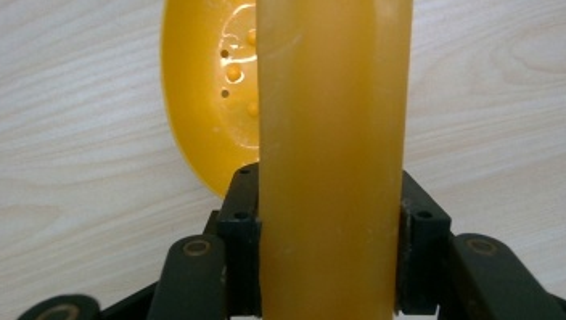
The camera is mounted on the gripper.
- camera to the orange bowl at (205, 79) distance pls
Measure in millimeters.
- 169 millimetres.
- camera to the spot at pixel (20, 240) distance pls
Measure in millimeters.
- 213 millimetres.
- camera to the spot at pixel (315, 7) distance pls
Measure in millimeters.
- 65 millimetres.
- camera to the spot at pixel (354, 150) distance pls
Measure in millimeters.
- 70 millimetres.
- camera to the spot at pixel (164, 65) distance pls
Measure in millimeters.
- 152 millimetres.
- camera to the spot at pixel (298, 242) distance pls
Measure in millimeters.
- 74 millimetres.
